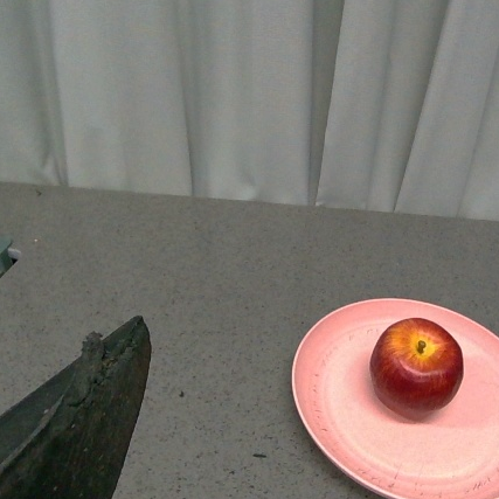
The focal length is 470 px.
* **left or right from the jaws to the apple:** right
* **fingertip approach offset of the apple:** 20 cm
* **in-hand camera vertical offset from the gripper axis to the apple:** 21 cm down
